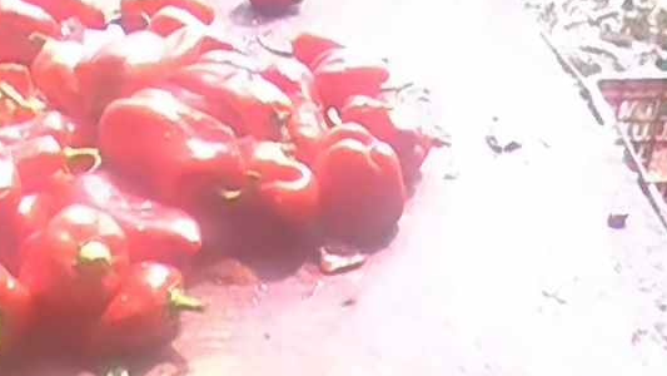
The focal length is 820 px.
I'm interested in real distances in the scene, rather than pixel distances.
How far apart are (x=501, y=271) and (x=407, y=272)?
8.5 cm

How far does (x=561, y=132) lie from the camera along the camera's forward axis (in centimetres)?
96.9

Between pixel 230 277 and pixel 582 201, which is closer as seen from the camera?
pixel 230 277

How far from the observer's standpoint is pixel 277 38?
1.15m

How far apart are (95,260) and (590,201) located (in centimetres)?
48.2

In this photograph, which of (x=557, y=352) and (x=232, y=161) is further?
(x=232, y=161)

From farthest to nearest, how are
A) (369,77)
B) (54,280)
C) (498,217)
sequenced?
(369,77) > (498,217) > (54,280)

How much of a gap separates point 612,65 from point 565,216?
145.7 cm

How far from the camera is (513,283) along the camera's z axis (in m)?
0.72

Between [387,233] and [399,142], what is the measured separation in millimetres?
97

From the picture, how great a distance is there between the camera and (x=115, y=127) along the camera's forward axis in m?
0.76

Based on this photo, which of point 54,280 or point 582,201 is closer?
point 54,280

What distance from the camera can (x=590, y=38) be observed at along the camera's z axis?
7.062 ft

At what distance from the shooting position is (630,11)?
2.15 meters

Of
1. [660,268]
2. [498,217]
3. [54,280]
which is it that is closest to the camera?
[54,280]

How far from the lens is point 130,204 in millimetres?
722

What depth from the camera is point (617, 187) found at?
0.85 metres

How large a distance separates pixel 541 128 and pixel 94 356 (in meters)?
0.56

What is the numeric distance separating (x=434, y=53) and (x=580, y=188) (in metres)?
0.56

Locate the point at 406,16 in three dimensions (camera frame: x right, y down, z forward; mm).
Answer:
(123, -288, 1386)

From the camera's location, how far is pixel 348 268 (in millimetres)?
746

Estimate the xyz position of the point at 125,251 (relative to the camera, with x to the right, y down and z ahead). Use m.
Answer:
(-0.166, 0.051, 0.663)

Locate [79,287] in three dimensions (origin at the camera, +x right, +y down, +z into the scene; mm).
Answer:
(-193, 76, 630)
